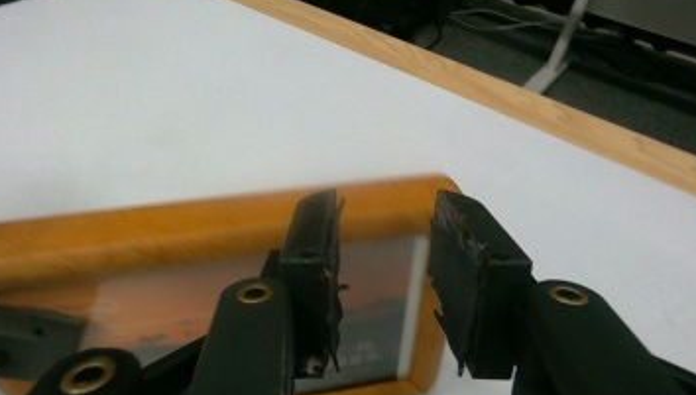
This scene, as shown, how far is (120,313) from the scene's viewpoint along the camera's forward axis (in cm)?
14.1

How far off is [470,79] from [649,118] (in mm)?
1519

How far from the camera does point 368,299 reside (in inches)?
6.54

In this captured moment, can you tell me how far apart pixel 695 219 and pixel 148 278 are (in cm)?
36.5

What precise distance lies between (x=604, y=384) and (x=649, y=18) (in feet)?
6.208

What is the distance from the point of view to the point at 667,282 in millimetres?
274

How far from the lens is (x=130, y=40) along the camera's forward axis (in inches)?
17.49

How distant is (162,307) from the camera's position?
0.144 m

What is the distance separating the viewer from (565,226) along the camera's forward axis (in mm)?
302

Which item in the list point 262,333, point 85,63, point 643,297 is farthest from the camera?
point 85,63

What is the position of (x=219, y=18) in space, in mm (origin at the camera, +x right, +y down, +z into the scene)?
(-147, -204, 489)

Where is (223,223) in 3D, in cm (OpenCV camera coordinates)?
(-4.0, 0.8, 13.6)

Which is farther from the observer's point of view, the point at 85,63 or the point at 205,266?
the point at 85,63

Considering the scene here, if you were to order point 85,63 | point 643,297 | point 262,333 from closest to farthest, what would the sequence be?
point 262,333 → point 643,297 → point 85,63

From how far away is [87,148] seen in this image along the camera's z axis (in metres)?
0.331

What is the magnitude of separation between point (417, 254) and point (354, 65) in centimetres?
31.7

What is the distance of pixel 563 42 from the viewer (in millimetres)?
1707

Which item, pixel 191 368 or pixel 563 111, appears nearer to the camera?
pixel 191 368

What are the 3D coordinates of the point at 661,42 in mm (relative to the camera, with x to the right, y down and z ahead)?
(1390, -688, 1913)

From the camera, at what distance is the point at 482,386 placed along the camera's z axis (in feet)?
0.735

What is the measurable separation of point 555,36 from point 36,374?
7.284ft

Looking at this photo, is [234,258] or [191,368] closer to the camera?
[191,368]

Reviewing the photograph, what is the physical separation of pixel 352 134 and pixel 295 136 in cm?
4.7
